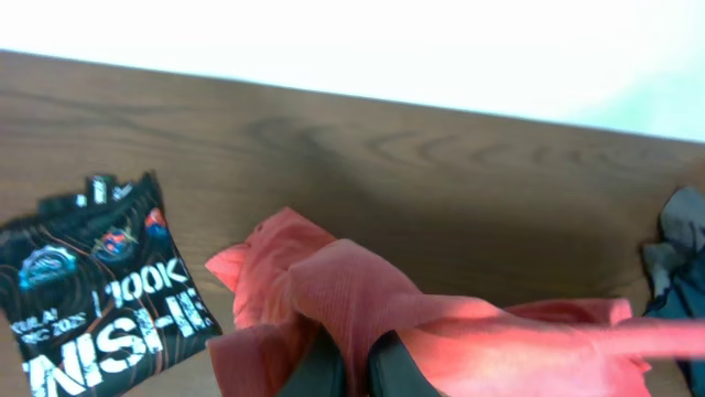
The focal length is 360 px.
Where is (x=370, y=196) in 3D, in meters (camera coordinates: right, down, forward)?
(0.024, -0.003, 0.564)

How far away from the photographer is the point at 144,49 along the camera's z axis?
0.53 metres

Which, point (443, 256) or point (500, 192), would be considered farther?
point (500, 192)

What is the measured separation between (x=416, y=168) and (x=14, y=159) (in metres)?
0.57

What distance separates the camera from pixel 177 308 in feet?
1.36

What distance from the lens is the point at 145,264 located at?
1.395ft

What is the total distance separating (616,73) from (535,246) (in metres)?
0.33

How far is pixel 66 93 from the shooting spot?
20.42 inches

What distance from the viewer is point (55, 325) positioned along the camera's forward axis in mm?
372

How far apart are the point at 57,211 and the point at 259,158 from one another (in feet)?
0.84

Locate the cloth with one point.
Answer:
(364,292)

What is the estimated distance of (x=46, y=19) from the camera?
486 millimetres

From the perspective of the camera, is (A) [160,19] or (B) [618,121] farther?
(B) [618,121]

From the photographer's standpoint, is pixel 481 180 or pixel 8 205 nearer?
pixel 8 205

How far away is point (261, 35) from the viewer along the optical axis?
52.2cm

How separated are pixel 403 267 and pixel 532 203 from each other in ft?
0.93

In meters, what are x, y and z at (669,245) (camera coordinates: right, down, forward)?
(0.564, 0.084, 0.637)

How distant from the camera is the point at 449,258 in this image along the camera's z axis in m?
0.55
